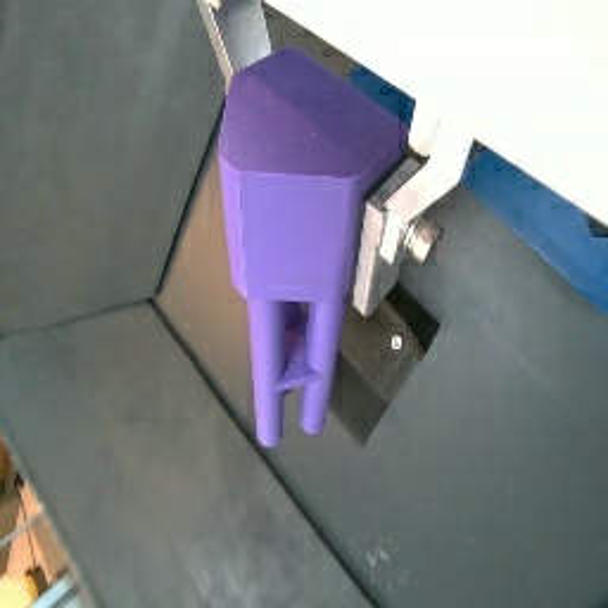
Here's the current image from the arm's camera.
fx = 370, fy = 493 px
[request] Is the separation between the surface at (x=238, y=528) and the camera under 820 mm?
[reply] yes
[request] Verify: the surface at (x=466, y=326) has smaller depth from the camera than the surface at (x=317, y=217).
[reply] no
[request] Report the depth value at the surface at (x=488, y=564). No need to be exact.
[reply] 340 mm
